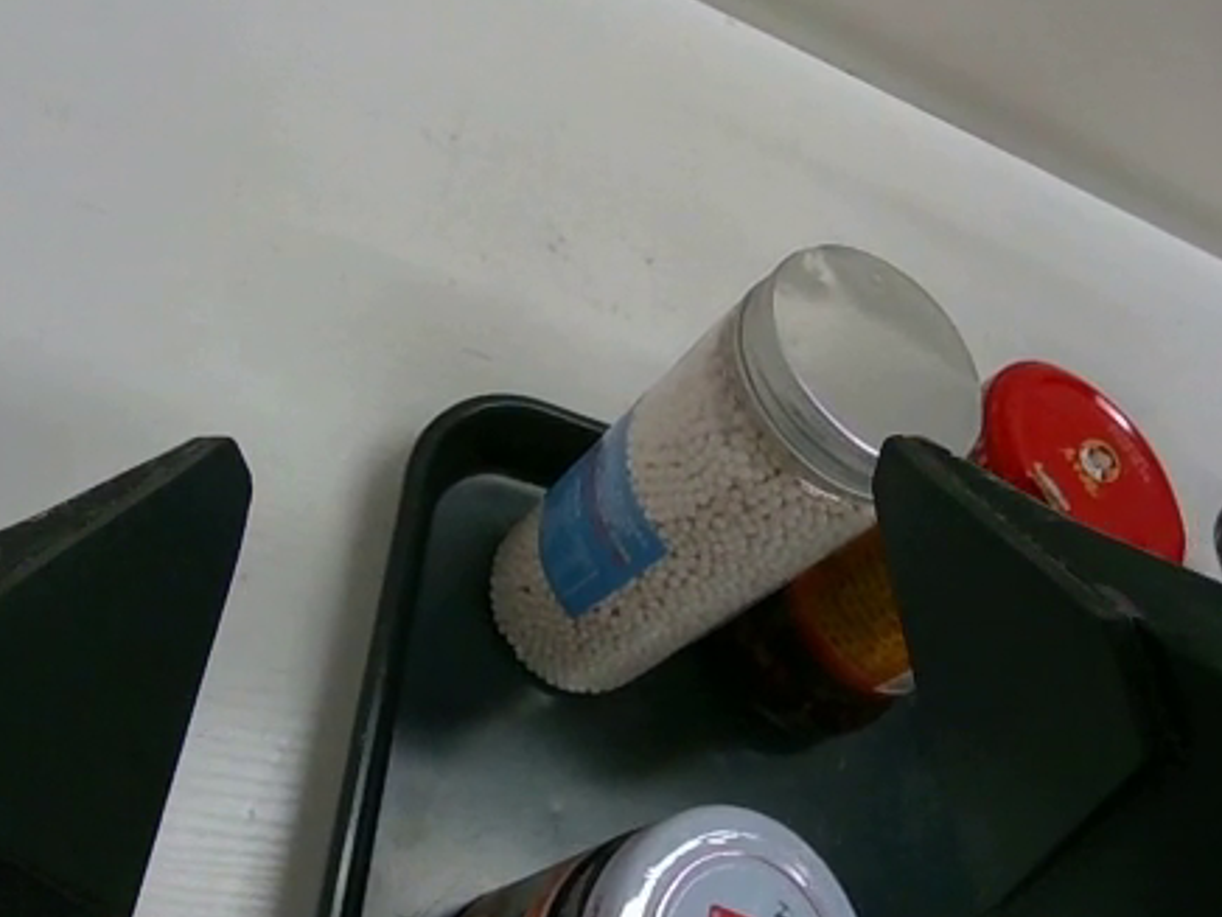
Input: distance the jar at x=732, y=478 and the tray at x=489, y=775
(in cm)
Output: ~12.2 cm
Input: In this image, is the jar at x=732, y=478 narrower than 8 cm?
Output: yes
Input: Is it the tray or the jar at x=732, y=478 that's farther from the camera?
Output: the tray
